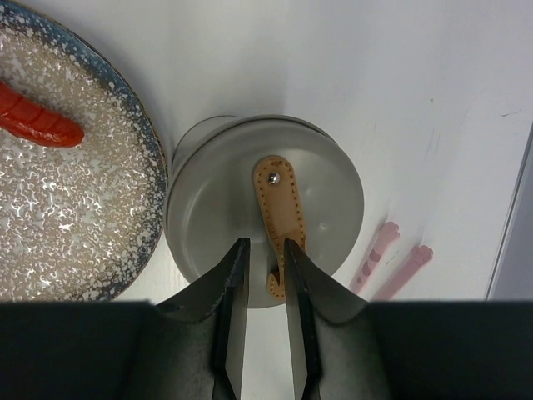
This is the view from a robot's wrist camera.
quick one: in the image, would the red sausage go down or up to get to the speckled plate at [82, 206]?
=> down
From the camera's view, is my hand to the left of the speckled plate at [82, 206]? (yes/no)
=> no
to line up with the red sausage, should the gripper go left or right?
=> left
